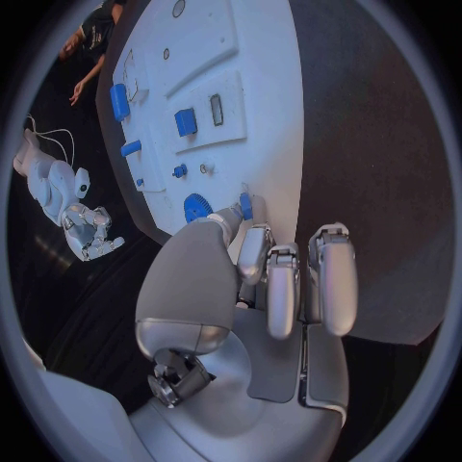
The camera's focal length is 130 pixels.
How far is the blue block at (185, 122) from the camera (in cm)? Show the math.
Real size ≈ 2.4 cm
Endpoints: (183, 109), (188, 134)
Size in the image = √((188 − 183)² + (134 − 109)²) = 25 px
Distance = focal length × real size ÷ size in the image = 130 × 2.4 ÷ 25 = 12.5 cm
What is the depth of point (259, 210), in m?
0.127
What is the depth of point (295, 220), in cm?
13.3
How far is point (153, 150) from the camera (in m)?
0.195
